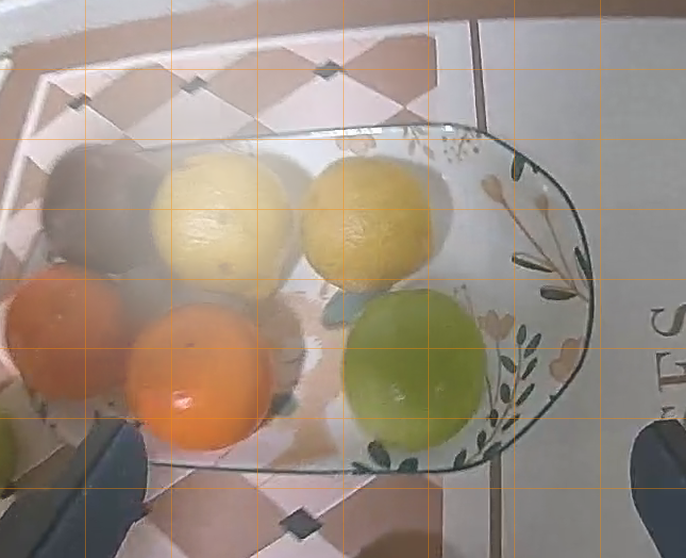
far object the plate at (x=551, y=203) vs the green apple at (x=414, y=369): The plate.
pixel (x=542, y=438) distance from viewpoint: 263 mm.
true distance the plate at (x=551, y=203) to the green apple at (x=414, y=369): 100 mm.
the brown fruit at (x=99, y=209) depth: 271 mm.
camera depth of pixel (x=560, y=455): 259 mm.
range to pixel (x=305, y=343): 292 mm.
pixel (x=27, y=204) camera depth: 366 mm.
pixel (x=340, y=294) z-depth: 297 mm.
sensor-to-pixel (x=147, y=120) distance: 368 mm.
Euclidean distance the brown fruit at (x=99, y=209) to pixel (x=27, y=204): 129 mm.
